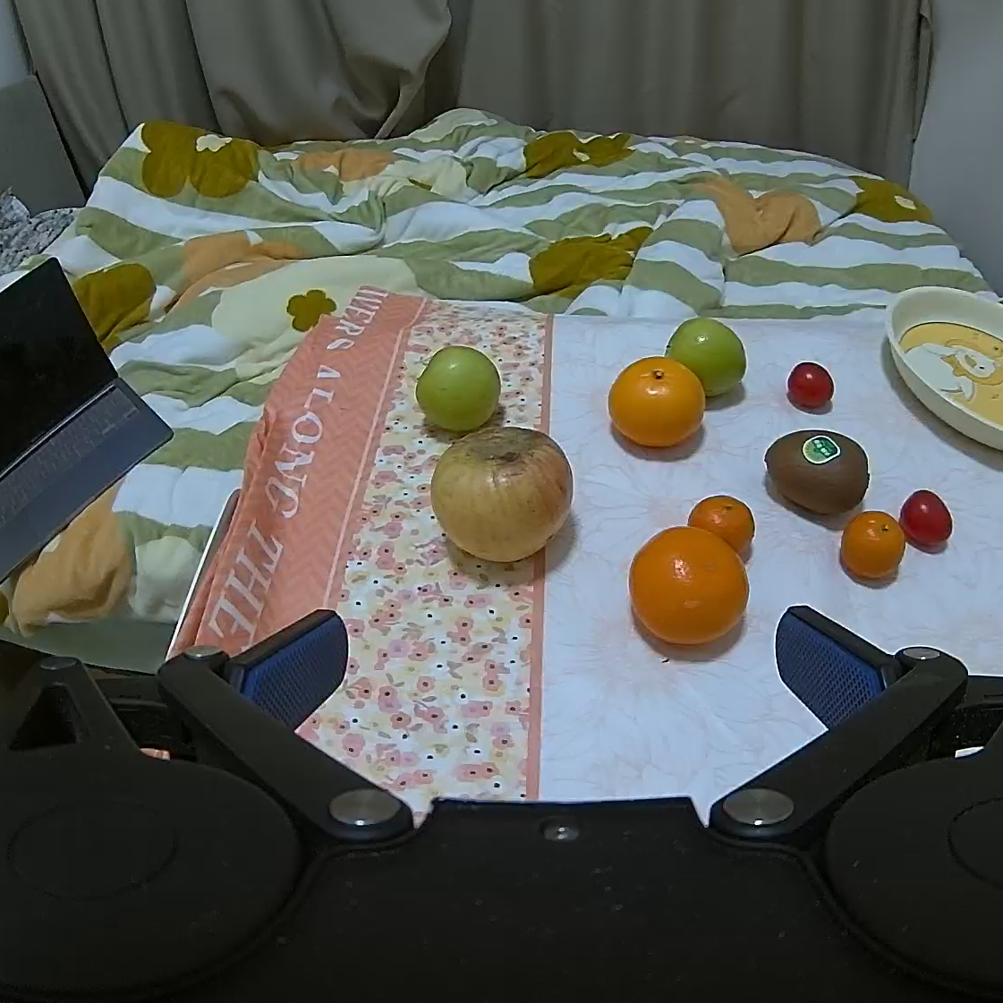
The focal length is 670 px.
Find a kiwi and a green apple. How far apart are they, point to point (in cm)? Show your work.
Kiwi: pixel (818, 467), depth: about 36.0 cm
Green apple: pixel (460, 386), depth: about 40.3 cm
Offset across the image: about 21.2 cm
Depth offset = 40.3 - 36.0 = 4.3 cm
Total distance = sqrt(offset across the image^2 + depth offset^2) = sqrt(21.2^2 + 4.3^2) = 21.6 cm
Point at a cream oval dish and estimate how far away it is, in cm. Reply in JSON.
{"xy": [981, 367], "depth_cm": 48.7}
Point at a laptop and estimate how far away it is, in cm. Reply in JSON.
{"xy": [22, 407], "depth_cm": 67.3}
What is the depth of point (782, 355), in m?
0.495
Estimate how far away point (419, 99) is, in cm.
130.8
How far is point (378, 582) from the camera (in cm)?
34.8
